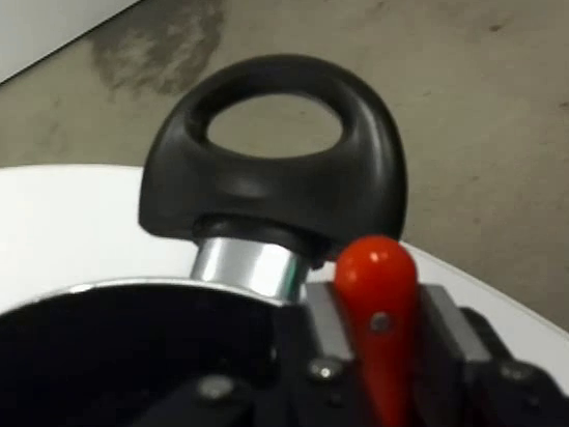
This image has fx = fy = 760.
Estimate the real-world distance between the spoon at (376,277) and the spot at pixel (451,104). Give it in meters. Format: JSON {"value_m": 1.064}
Estimate how far from the lens the spoon at (376,277) is. Give it in meters. Format: JSON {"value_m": 0.160}
what is distance of the spot at pixel (420,116) to the camera
Give it in meters. Format: JSON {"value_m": 1.191}
The spot at pixel (306,33) and the spot at pixel (563,144): which is further from the camera? Format: JSON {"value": "spot at pixel (306,33)"}
So how far is the spot at pixel (306,33) from the spot at pixel (351,393) (meters)? Format: JSON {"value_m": 1.292}
